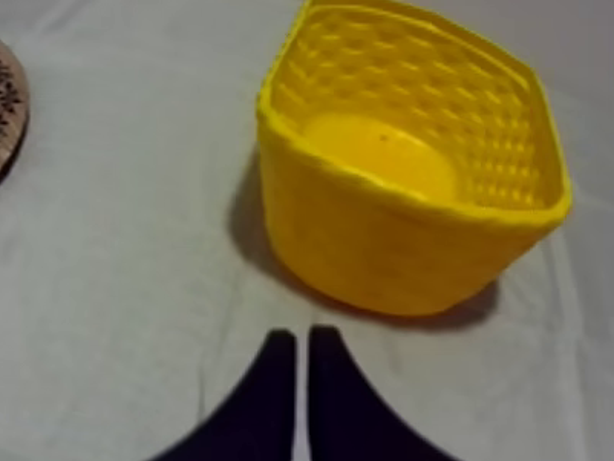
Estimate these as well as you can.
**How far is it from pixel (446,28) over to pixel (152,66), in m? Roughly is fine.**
0.24m

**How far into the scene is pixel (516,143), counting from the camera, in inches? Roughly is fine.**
16in

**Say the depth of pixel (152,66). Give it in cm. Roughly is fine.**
46cm

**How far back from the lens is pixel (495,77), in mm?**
426mm

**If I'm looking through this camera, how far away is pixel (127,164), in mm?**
383mm

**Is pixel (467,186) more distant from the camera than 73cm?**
no

